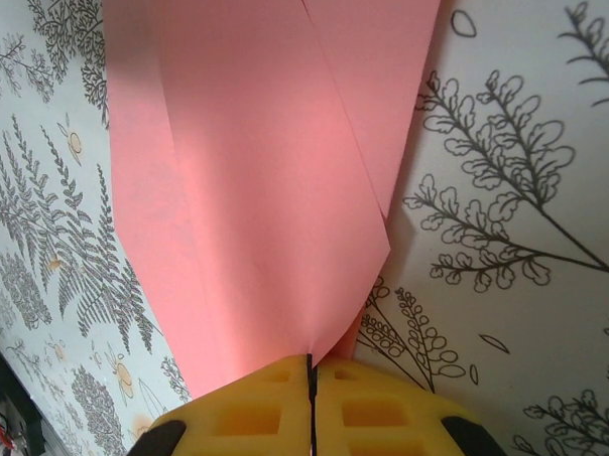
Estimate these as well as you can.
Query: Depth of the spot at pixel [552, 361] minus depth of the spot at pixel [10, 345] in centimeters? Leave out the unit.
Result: -23.7
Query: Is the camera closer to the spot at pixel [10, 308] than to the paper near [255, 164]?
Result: no
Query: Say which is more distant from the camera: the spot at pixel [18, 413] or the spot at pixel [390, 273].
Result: spot at pixel [18, 413]
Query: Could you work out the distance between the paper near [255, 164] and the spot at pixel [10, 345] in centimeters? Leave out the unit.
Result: 32.1
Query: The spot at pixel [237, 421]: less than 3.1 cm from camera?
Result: no
